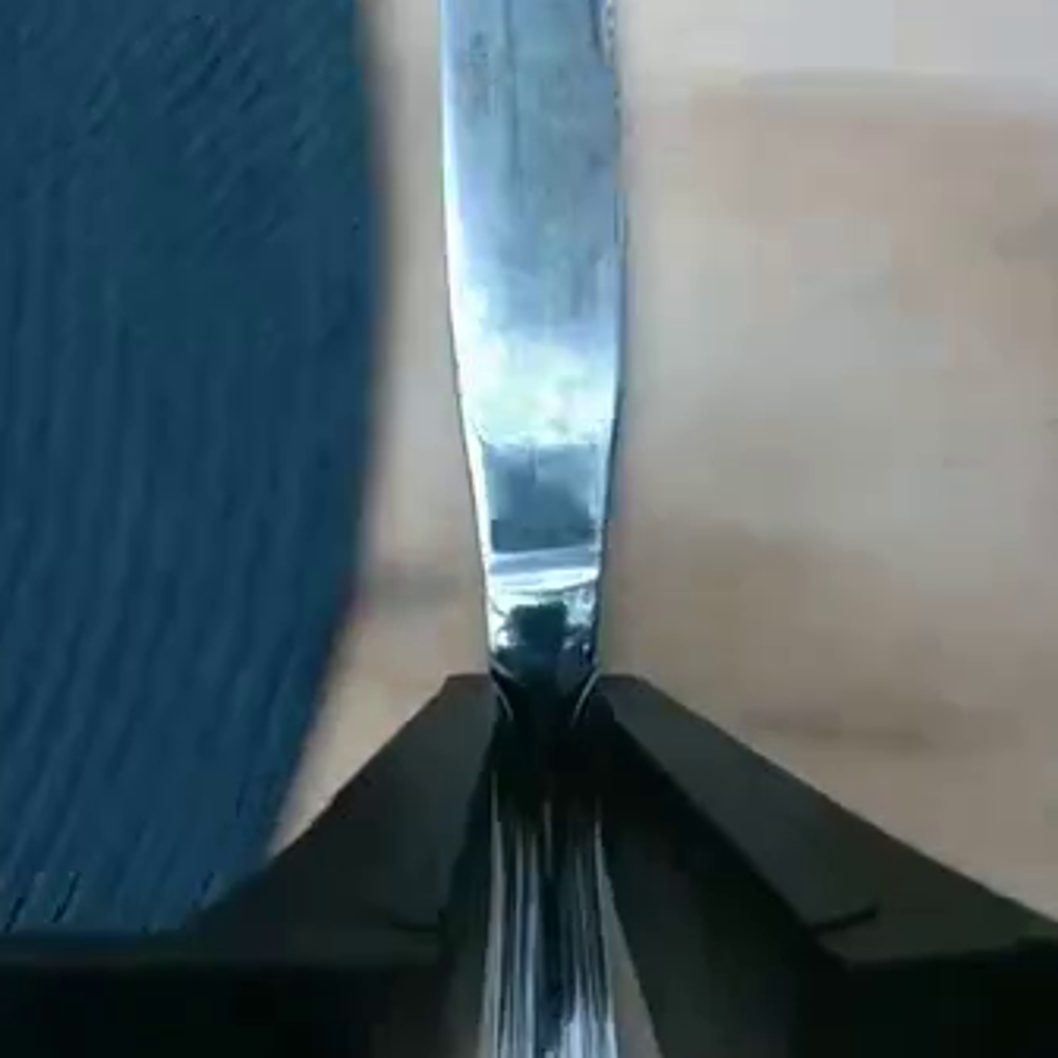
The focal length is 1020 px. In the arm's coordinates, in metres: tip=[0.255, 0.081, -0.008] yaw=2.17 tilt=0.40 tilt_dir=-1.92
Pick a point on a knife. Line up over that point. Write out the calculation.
Knife: pixel (527, 313)
Spot straight below the gripper: (542, 712)
Offset right in the picture: about -0.002 m
Offset up in the picture: about 0.044 m
Picture right, in the arm's axes = (cos(yaw), sin(yaw)) = (cos(2.17), sin(2.17)) = (-0.564, 0.826)
Picture up, in the arm's axes = (-sin(yaw), cos(yaw)) = (-0.826, -0.564)
Move = offset right * picture right + offset up * picture up = -0.002 * (-0.564, 0.826) + 0.044 * (-0.826, -0.564) = (-0.035, -0.026) m
Goal = tip + move = (0.255, 0.081) + (-0.035, -0.026) = (0.220, 0.055) m
Length of the move = sqrt((-0.035)^2 + (-0.026)^2) = 0.044 m
Already lined up (within 0.02 m)? 0.044 >= 0.02, so no
